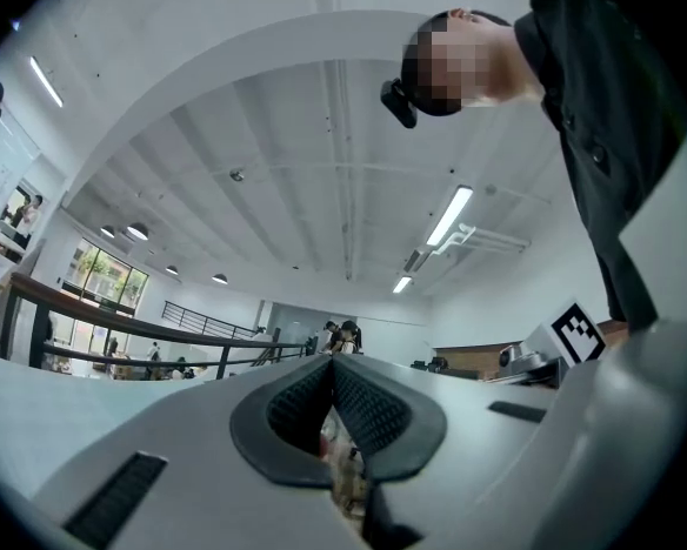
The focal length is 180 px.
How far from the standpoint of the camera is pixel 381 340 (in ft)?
18.47

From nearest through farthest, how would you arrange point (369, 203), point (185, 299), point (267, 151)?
point (267, 151) < point (369, 203) < point (185, 299)

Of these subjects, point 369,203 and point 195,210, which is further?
point 195,210

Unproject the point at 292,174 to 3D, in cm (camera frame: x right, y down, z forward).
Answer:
(-87.0, -174.9, 274.0)

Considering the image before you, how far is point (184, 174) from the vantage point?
266.5 cm

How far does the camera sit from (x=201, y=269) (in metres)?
5.98

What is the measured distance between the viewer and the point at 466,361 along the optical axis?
346.4cm

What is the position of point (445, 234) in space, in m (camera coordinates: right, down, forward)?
(1.612, -0.631, 2.581)

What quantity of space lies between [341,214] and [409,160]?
5.050 ft

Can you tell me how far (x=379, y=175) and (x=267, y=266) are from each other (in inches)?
212.84

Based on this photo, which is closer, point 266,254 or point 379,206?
point 379,206

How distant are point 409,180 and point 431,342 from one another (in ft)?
16.51

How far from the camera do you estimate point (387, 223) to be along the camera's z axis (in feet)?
11.17

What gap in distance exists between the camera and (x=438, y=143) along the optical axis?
1.74 meters

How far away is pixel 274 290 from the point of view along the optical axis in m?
6.18

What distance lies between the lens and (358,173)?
7.713 ft

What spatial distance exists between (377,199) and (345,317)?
4.42m

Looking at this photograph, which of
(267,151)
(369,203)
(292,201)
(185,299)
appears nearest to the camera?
(267,151)

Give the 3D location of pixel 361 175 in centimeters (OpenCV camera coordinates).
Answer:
(28.1, -145.4, 238.9)

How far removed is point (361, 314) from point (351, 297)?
2.234 ft

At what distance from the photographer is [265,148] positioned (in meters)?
2.18

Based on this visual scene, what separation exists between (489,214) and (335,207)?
2.74 m

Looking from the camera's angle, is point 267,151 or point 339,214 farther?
point 339,214
